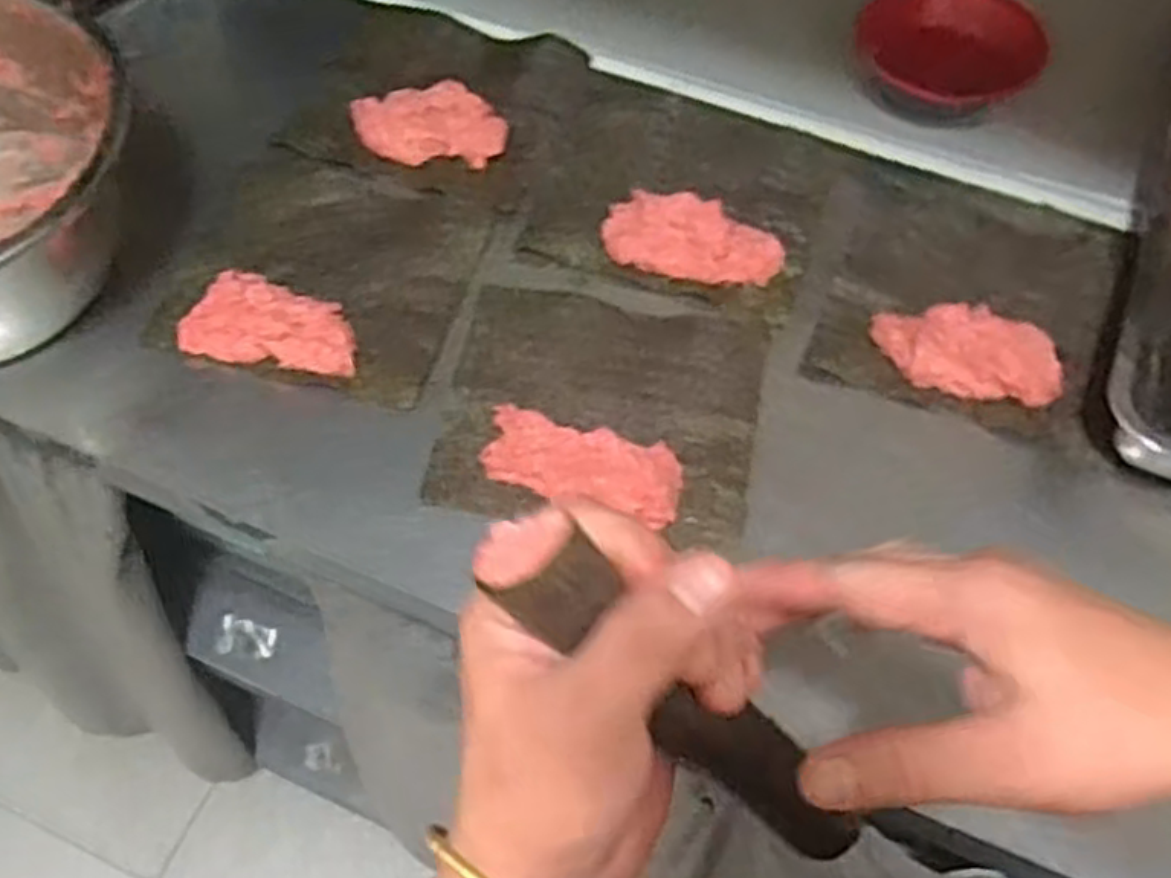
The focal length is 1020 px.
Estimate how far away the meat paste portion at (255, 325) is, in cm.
69.0
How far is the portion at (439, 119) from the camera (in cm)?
77.2
